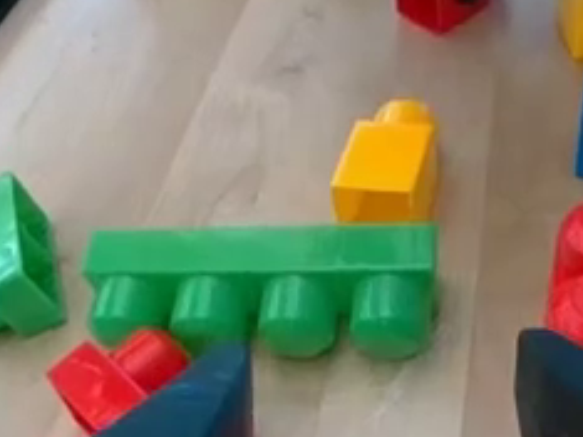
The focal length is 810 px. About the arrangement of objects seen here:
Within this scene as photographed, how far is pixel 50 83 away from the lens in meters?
0.437

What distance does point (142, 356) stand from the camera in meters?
0.261

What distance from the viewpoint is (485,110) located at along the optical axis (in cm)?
35.4

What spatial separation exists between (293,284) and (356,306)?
22mm

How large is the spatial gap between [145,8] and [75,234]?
0.180 meters

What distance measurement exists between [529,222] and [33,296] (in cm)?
18.8

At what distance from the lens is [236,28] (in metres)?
0.440

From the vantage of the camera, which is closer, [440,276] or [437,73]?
[440,276]

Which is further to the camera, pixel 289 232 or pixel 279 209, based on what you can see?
pixel 279 209

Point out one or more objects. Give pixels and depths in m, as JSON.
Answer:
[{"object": "long green four-stud bar", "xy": [266, 279], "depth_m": 0.274}]

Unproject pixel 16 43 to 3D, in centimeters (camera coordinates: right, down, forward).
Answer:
(-16.1, -10.2, 47.5)

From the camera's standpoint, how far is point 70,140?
39.7 cm

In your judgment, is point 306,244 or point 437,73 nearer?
point 306,244

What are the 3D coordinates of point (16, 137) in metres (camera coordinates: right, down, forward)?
(-0.139, -0.040, 0.408)

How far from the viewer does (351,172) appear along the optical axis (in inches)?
11.70

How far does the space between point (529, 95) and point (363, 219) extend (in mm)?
111

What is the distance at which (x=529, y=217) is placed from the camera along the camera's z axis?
30.6cm

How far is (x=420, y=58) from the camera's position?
390 mm
